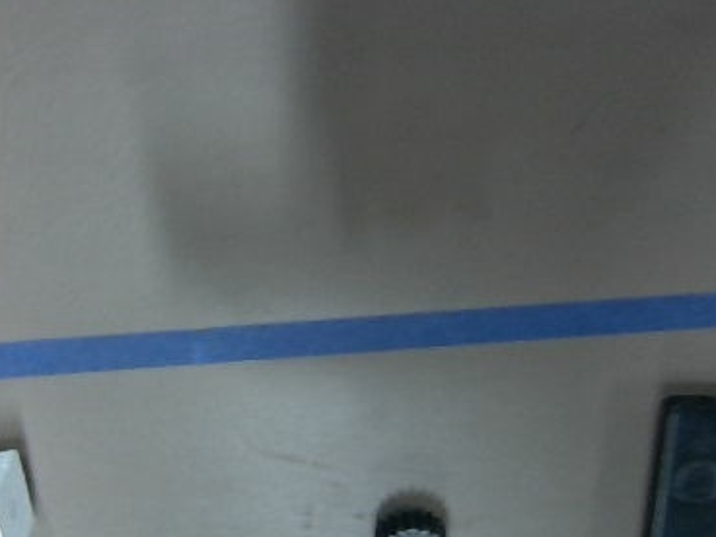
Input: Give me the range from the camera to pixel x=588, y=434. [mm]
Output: 244
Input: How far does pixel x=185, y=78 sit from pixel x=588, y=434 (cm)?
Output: 14.0
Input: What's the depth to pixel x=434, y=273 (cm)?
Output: 23.0
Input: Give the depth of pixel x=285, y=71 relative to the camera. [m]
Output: 0.216
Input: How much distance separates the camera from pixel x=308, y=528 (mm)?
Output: 249
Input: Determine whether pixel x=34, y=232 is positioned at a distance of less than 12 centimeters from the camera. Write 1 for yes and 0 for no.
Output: 0
